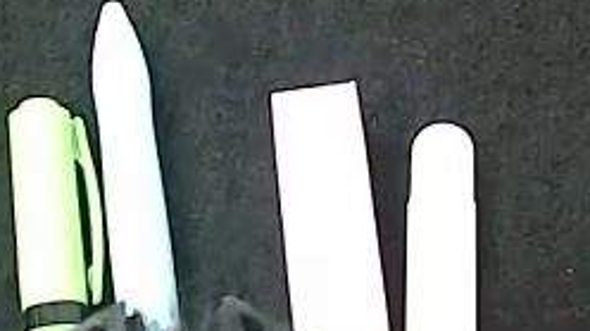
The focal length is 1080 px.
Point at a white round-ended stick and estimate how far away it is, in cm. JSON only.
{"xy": [441, 284], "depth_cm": 19.5}
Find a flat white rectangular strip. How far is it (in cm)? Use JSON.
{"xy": [329, 236], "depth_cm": 19.8}
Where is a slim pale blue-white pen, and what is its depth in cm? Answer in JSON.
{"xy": [136, 189], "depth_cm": 20.0}
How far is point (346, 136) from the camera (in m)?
0.203
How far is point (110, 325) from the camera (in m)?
0.137
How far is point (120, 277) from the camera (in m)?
0.188
